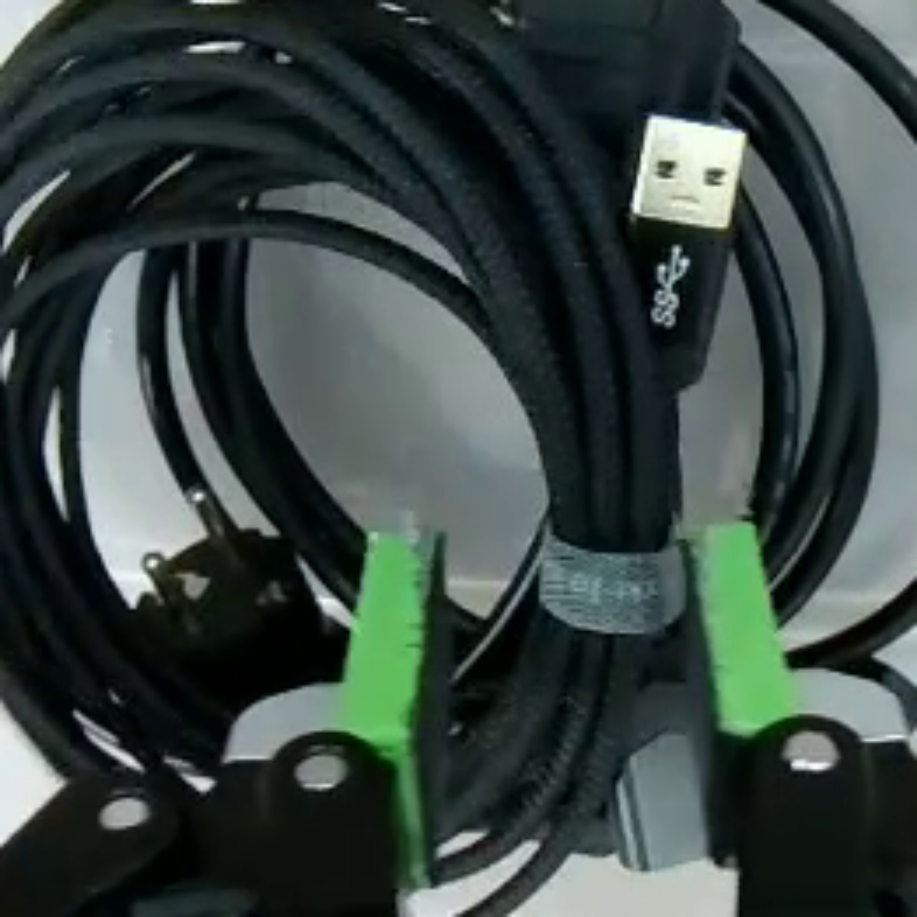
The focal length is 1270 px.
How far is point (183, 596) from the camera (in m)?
0.238
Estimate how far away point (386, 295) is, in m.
0.254
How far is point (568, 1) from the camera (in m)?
0.174
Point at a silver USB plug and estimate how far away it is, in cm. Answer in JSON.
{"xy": [680, 176], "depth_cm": 17.5}
